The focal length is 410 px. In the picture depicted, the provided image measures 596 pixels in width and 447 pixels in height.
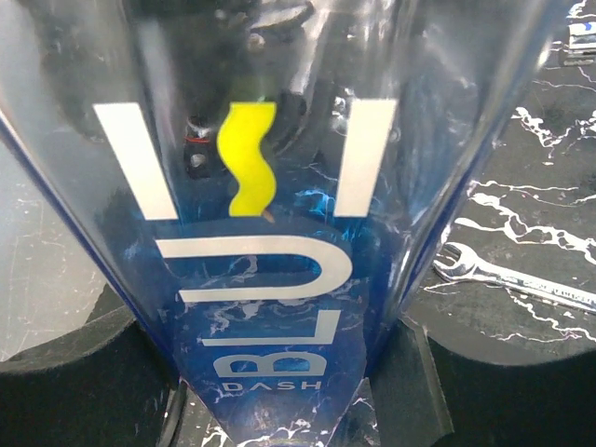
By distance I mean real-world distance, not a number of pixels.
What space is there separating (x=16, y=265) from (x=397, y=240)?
1.649ft

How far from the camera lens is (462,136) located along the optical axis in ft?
0.190

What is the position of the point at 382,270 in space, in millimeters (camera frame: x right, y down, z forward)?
(15, 9, 75)

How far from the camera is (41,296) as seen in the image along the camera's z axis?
1.340ft

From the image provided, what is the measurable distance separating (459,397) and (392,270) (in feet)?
0.077

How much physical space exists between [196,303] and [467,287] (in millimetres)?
284

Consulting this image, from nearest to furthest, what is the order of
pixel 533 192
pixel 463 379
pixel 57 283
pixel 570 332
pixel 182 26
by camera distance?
pixel 182 26 < pixel 463 379 < pixel 570 332 < pixel 533 192 < pixel 57 283

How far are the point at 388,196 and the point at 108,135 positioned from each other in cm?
4.1

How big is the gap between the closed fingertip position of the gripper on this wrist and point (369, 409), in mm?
187

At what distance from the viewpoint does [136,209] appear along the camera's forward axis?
60 mm

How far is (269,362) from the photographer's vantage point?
0.098m

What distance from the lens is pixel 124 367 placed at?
80mm

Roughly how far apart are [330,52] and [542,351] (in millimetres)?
305

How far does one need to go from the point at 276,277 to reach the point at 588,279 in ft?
1.030

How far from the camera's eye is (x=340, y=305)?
0.265 ft

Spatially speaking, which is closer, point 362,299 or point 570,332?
point 362,299

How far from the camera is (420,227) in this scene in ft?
0.227

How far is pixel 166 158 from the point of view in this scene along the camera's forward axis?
5.5cm

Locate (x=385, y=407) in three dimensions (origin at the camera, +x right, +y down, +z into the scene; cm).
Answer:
(2.4, 5.1, 11.1)

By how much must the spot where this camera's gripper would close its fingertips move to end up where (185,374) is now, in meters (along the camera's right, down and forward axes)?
(-0.021, 0.018, -0.047)

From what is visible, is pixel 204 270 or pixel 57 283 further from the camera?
pixel 57 283

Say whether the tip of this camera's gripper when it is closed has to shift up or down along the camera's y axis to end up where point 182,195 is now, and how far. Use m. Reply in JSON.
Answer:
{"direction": "up", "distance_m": 0.025}

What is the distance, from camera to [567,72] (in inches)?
15.98

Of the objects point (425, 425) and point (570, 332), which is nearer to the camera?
point (425, 425)

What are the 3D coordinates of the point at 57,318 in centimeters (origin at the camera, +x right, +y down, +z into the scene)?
(-24.0, 9.5, 38.8)

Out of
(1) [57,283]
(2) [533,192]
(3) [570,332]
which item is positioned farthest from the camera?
(1) [57,283]

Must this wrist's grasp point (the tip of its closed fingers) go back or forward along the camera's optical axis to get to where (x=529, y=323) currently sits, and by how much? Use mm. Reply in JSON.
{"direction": "forward", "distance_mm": 145}
